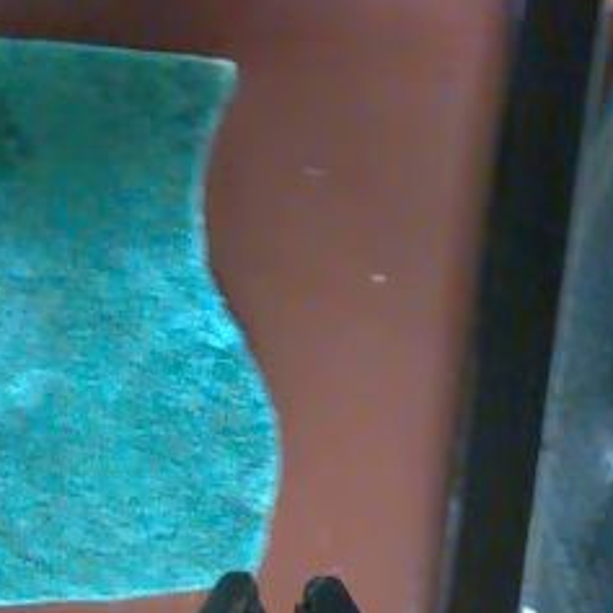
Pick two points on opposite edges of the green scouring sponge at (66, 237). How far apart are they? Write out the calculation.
Real size ~ 13.0 cm
Edge pixels: (43, 41), (110, 598)
Size in pixels = sqrt((110 - 43)**2 + (598 - 41)**2) = 561 px
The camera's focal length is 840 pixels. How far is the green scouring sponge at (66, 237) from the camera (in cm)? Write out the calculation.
Depth = focal length * real size / size in pixels = 840 * 13.0 / 561 = 19.5 cm
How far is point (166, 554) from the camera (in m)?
0.202
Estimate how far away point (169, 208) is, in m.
0.198
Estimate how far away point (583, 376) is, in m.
0.230
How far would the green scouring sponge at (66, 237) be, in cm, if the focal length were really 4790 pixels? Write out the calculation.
Depth = focal length * real size / size in pixels = 4790 * 13.0 / 561 = 111.0 cm
